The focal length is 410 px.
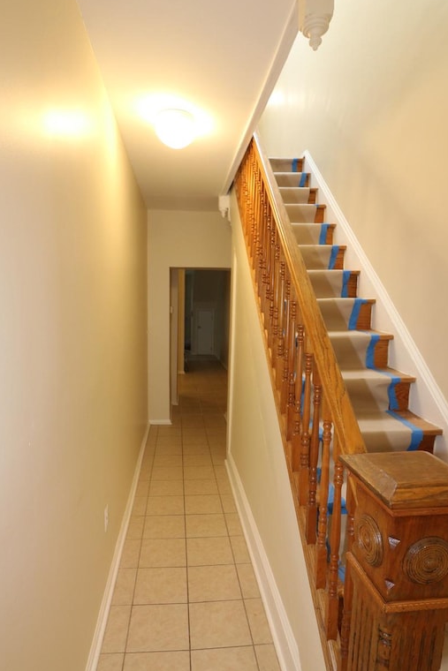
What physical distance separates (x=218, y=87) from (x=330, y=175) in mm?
1685

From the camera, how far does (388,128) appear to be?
274 cm

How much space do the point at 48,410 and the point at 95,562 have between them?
1155 mm

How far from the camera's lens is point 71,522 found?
151 centimetres

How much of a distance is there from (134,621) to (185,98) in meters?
2.88

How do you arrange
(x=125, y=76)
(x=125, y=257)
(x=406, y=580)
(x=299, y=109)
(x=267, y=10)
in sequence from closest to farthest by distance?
(x=406, y=580), (x=267, y=10), (x=125, y=76), (x=125, y=257), (x=299, y=109)

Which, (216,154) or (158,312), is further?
(158,312)

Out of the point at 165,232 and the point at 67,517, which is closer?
the point at 67,517

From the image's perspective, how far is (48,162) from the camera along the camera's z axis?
127 centimetres

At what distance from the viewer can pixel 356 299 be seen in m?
2.82

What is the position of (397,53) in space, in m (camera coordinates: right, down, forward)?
(1.05, -1.70, 2.65)

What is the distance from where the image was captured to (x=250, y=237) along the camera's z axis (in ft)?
10.3

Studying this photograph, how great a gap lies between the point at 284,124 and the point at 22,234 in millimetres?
4655

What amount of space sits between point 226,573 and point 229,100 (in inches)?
112

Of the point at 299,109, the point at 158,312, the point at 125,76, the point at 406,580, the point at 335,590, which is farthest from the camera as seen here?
the point at 158,312

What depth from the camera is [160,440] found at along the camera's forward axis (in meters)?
4.90

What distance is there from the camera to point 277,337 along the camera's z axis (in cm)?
224

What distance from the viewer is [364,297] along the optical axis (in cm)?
295

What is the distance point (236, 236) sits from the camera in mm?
3983

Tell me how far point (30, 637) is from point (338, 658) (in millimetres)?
930

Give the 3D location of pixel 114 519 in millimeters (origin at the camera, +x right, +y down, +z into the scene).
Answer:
(-710, 1197, 2526)

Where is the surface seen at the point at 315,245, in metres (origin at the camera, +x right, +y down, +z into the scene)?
(0.75, -0.74, 3.46)
